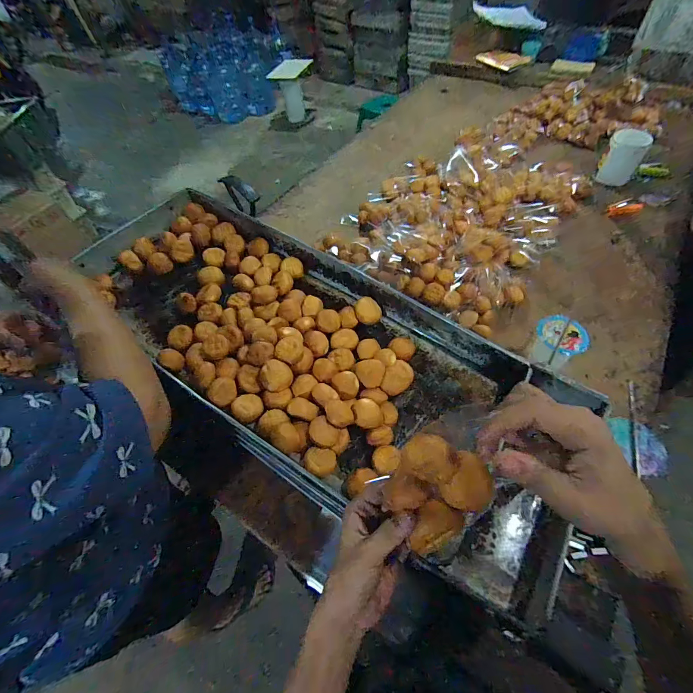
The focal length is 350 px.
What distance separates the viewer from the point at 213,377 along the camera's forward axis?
59.0cm

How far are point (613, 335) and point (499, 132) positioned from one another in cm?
94.8

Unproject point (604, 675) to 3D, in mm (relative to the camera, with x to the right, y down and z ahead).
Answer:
(296, 377, 398)

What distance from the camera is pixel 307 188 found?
1262mm

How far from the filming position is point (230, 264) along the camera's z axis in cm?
75.6

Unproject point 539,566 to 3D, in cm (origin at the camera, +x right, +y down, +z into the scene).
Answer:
(26.8, 30.5, 47.9)

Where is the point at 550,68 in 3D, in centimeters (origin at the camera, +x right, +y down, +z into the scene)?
(91.1, -124.2, 154.5)

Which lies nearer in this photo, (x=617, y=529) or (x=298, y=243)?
(x=617, y=529)

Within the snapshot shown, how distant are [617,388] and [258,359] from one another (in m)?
0.767

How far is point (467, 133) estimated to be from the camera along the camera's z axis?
1357 millimetres

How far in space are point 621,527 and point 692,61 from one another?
6.236ft

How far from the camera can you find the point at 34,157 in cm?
169.4

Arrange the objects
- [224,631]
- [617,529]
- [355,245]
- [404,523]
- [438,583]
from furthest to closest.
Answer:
[355,245]
[224,631]
[438,583]
[404,523]
[617,529]

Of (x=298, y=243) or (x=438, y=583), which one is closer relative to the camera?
(x=438, y=583)

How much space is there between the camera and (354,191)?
124.3 centimetres

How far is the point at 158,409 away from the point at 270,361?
0.180m

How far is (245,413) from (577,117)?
5.224 feet

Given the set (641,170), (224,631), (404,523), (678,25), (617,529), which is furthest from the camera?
(678,25)

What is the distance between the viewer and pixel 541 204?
103.7 centimetres

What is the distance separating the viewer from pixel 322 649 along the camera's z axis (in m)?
0.317

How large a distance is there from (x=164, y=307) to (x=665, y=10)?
6.706 ft

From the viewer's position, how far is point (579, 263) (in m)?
0.910

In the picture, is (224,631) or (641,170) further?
(641,170)
